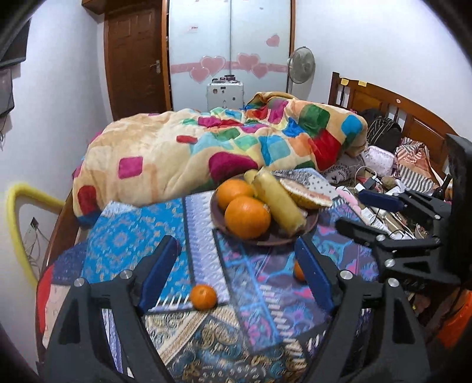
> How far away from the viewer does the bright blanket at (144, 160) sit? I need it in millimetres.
534 millimetres
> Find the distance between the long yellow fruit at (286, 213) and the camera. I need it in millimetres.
252 millimetres
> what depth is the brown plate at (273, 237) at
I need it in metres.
0.271 metres
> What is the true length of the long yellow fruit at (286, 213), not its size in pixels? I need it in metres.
0.105 metres
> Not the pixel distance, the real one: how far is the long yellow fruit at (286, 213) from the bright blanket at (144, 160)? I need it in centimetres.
48.4 centimetres
